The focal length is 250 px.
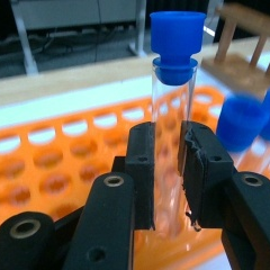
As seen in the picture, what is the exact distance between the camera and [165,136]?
0.08 meters

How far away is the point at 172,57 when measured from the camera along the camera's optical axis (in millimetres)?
67

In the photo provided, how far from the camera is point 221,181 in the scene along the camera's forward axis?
0.240 feet

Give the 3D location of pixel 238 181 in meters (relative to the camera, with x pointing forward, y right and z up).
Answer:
(0.069, 0.030, -0.014)

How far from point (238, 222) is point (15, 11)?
1.58 m

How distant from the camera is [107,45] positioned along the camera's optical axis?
190.9 cm

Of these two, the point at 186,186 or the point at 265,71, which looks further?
the point at 265,71

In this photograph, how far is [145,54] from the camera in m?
1.77

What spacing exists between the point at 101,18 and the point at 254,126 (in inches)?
66.90

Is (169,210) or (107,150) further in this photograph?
(107,150)

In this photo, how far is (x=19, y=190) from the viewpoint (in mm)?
136

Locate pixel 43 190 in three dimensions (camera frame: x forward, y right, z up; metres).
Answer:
(0.136, -0.050, -0.031)

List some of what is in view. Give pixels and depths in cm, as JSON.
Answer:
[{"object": "blue cap", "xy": [176, 62], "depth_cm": 6.7}, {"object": "orange rack", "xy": [19, 169], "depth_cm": 14.8}]

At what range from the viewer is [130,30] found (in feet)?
7.08

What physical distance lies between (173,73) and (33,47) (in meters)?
1.96

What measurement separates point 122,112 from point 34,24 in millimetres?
1509

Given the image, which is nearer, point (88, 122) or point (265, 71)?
point (88, 122)

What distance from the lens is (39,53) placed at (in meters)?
1.74
